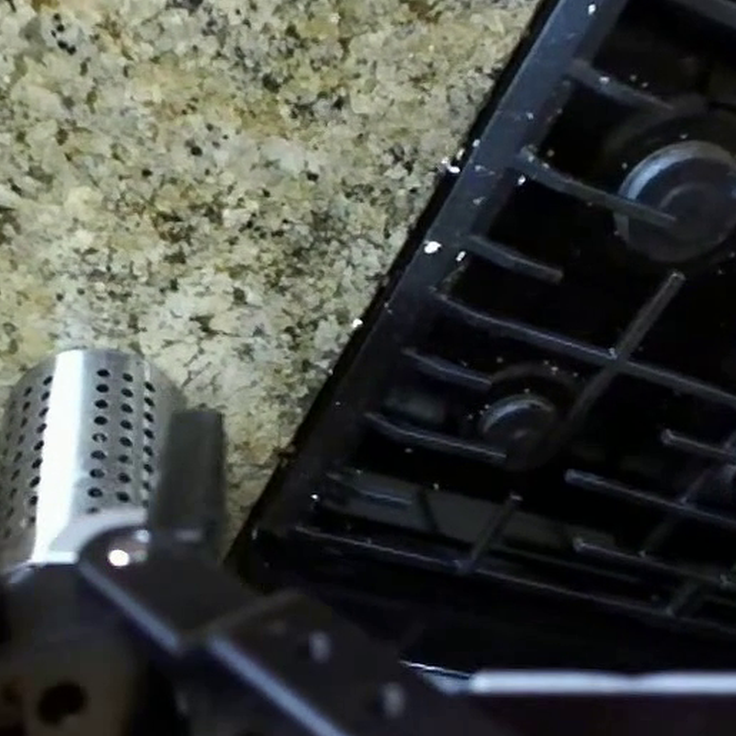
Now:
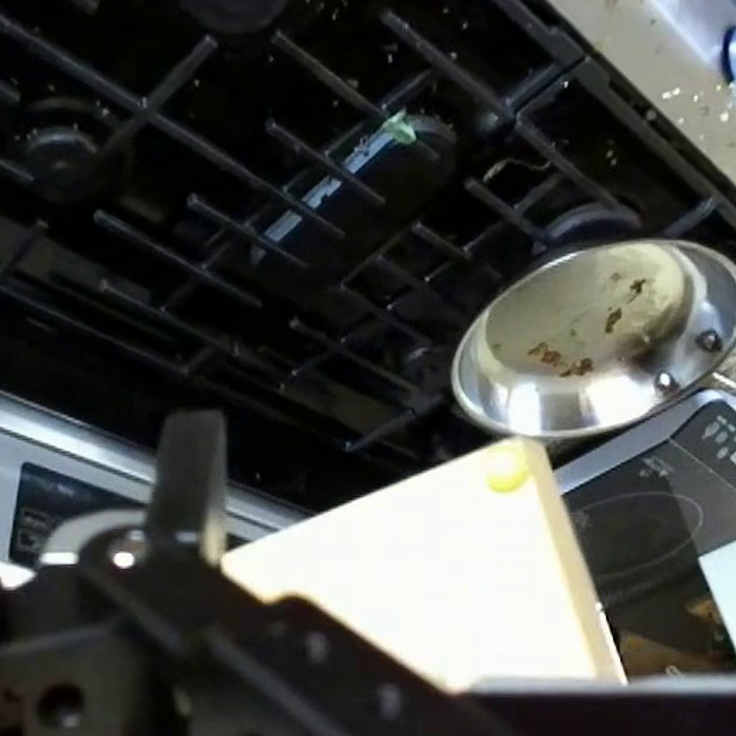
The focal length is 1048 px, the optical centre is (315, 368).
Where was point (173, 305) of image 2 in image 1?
[652, 547]
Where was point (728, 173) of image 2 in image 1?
out of view
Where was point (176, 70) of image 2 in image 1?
[642, 313]
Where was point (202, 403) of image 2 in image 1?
[689, 643]
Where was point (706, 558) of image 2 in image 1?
out of view
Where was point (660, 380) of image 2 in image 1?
out of view
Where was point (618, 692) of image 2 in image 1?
on the gripper
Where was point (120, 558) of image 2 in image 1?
on the gripper
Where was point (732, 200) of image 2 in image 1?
out of view
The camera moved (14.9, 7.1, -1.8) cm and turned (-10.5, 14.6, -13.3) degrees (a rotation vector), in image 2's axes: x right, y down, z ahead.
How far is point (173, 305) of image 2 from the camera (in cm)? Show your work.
In image 1: (652, 547)
Lens distortion: small
Without the rotation = (652, 547) rotated by (10.5, -14.6, 13.3) degrees = (347, 389)
Parallax in x = 347 - 173 = 174 px
Pixels from centre = 347 - 315 = 32 px
Depth = (focal length * move right - pixels from centre * move ahead) / parallax = (1048 * 14.9 - 32 * (-1.8)) / 174 = (15615.2 - (-57.6)) / 174 = 15672.8 / 174 = 90.1 cm
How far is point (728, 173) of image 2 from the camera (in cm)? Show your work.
In image 1: out of view, so can't triangulate
Depth ~ 87.5 cm
